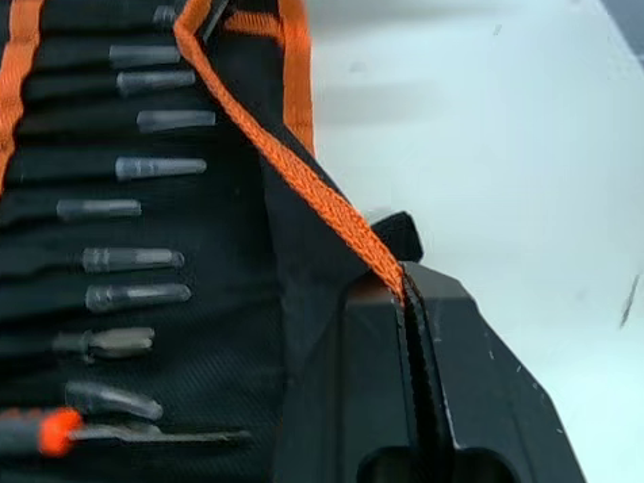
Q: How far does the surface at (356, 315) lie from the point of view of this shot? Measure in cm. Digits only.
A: 7.4
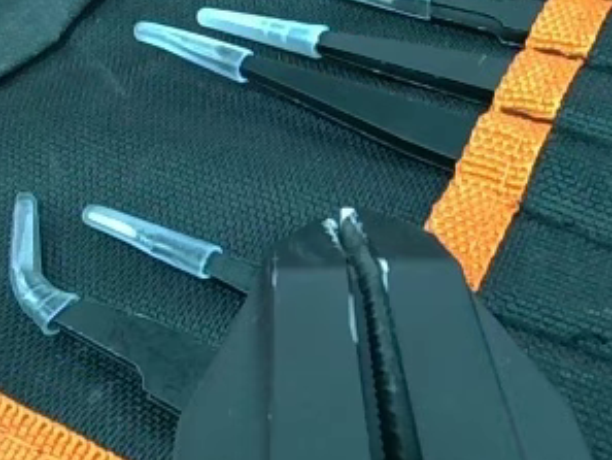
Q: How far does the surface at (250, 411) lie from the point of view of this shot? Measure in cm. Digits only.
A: 6.6
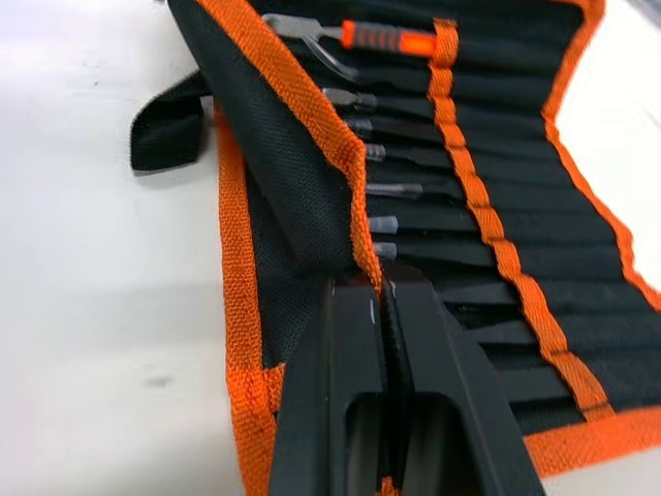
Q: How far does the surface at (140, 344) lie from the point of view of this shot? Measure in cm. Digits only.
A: 10.2
